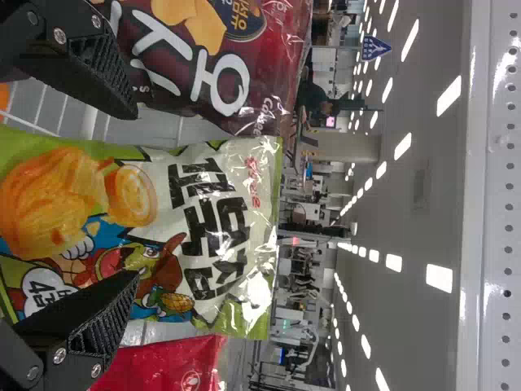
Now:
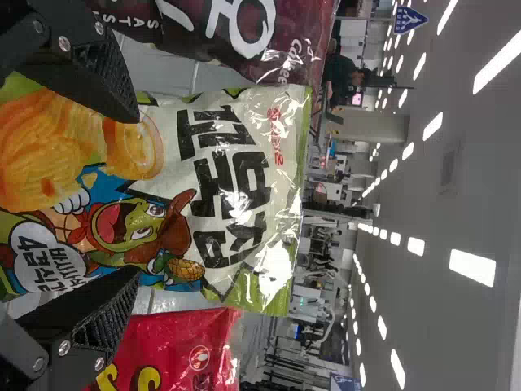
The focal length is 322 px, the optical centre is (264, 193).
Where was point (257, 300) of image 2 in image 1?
[241, 326]
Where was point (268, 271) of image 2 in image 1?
[249, 300]
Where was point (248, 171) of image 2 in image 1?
[230, 214]
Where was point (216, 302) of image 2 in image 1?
[204, 330]
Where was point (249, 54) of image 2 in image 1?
[228, 112]
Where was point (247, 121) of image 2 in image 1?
[227, 171]
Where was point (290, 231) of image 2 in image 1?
[267, 264]
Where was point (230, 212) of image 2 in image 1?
[216, 250]
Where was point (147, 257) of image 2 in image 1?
[142, 293]
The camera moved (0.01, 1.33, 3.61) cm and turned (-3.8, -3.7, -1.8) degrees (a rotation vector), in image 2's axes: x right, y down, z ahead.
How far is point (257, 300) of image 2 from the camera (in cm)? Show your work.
Same point in image 1: (241, 326)
Lens distortion: small
Without the rotation = (241, 326) rotated by (3.8, 3.7, 1.8) degrees = (258, 301)
Shift in x = 258 - 257 = 1 px, too small to triangulate
Estimated depth: about 21.8 cm
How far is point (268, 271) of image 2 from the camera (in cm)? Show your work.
Same point in image 1: (249, 300)
Lens distortion: small
Without the rotation = (249, 300) rotated by (3.8, 3.7, 1.8) degrees = (267, 276)
Shift in y = 276 - 271 = 5 px, too small to triangulate
Estimated depth: about 22.0 cm
